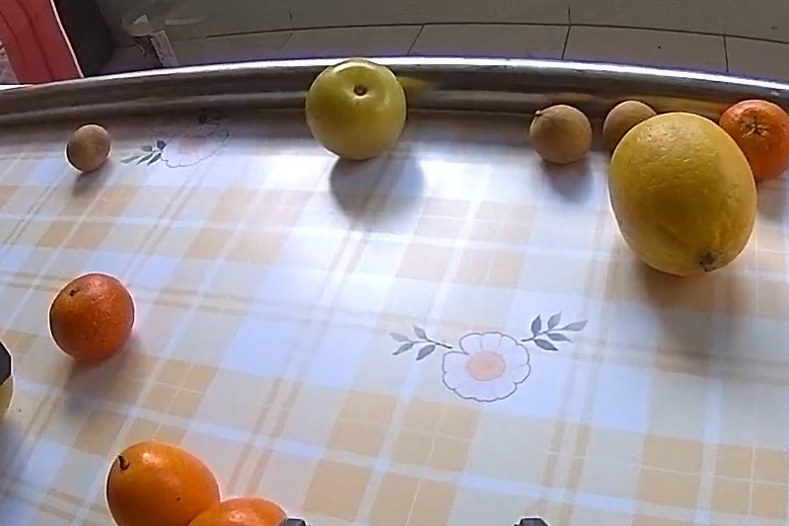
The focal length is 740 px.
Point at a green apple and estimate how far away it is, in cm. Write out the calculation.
Pixel: (354, 110)
Edges: (310, 89), (402, 128)
Apparent span = √((402 - 310)² + (128 - 89)²) = 100 px
Physical span ≈ 4.6 cm
Depth = focal length × physical span / apparent span = 740 × 4.6 / 100 = 34.0 cm
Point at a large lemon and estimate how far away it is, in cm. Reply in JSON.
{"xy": [683, 193], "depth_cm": 23.2}
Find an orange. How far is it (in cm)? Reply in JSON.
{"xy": [157, 484], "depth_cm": 21.4}
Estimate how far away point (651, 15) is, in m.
1.22
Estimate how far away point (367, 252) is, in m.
0.31
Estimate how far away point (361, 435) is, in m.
0.25
